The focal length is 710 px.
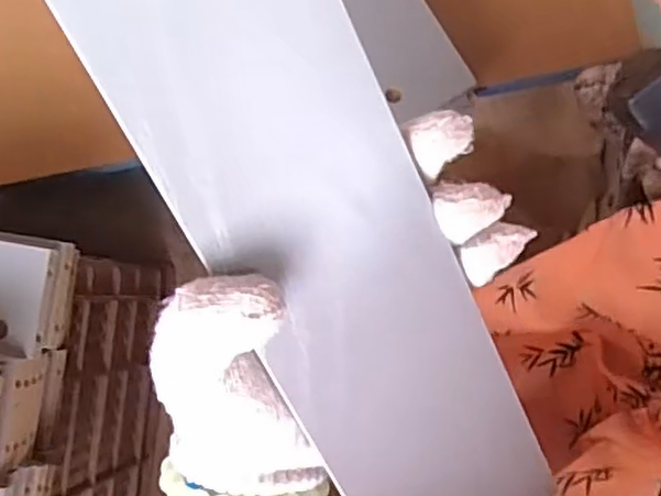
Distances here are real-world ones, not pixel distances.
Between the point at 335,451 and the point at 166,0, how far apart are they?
0.554 feet

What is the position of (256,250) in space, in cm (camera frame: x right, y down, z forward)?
(-2.5, 0.1, 24.3)

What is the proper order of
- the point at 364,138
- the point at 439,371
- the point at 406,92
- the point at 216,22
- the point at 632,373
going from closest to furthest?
the point at 216,22
the point at 364,138
the point at 439,371
the point at 632,373
the point at 406,92

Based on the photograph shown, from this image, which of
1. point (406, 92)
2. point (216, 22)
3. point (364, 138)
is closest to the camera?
point (216, 22)

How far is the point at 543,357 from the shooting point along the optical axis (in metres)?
0.493

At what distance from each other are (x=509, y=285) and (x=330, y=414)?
8.72 inches

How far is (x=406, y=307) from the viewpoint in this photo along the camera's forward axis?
0.866 feet

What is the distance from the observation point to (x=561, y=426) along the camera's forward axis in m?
0.497

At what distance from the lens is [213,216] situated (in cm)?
23.7

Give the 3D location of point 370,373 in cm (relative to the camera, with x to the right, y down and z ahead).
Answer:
(1.5, 4.7, 26.6)

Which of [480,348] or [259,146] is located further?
[480,348]

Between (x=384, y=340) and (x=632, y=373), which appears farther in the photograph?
(x=632, y=373)

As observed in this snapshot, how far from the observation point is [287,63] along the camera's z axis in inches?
9.19

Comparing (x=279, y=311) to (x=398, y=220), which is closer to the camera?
(x=279, y=311)

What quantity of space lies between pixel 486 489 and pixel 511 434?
2.5 centimetres

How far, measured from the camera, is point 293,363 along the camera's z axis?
0.255 meters

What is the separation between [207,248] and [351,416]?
0.282 feet

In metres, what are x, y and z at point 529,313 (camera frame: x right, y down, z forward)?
(0.124, 0.041, 0.438)

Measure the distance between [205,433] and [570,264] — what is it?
252mm

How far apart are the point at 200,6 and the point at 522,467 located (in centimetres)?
21.7

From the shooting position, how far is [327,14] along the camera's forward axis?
9.13 inches

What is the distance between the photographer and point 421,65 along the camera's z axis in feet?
2.010

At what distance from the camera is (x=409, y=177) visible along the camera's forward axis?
0.252 metres
